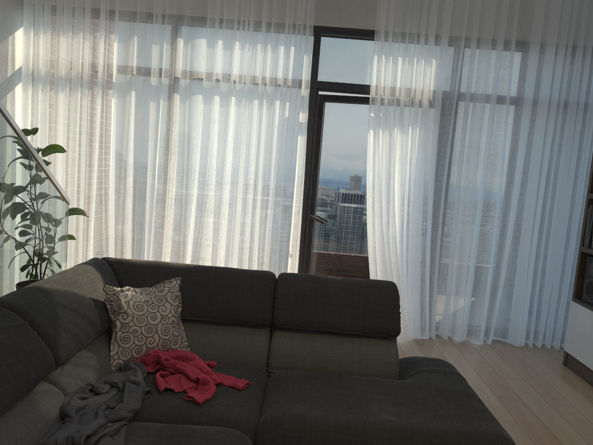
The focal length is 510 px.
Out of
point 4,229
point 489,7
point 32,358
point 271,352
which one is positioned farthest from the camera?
point 489,7

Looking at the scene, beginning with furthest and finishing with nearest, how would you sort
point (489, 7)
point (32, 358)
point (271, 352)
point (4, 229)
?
point (489, 7), point (271, 352), point (4, 229), point (32, 358)

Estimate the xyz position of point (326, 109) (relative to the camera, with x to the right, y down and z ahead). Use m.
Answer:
(0.27, -1.00, 4.55)

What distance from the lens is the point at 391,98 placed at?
4.02 m

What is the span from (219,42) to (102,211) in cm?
169

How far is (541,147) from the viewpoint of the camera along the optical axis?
159 inches

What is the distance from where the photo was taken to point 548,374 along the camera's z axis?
3.71m

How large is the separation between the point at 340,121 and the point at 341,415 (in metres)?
3.07

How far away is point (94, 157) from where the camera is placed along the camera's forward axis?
4.30 m

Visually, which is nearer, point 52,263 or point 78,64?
point 52,263

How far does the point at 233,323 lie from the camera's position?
103 inches

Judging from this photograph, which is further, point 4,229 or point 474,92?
point 474,92

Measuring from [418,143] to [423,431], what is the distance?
2.64 metres

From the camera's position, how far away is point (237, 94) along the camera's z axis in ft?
13.4

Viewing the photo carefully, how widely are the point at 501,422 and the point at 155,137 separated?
316 centimetres

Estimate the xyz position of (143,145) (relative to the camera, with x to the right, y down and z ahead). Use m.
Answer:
(-1.26, -0.63, 4.24)

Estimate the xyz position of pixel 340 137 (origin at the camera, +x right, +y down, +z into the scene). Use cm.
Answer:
(39, -76, 455)

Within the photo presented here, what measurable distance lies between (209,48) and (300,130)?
3.15 feet

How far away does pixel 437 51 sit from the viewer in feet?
13.3

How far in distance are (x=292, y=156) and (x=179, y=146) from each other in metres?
0.91

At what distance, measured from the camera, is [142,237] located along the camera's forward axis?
432cm

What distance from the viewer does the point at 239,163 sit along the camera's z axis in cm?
427

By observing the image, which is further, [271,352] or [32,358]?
[271,352]
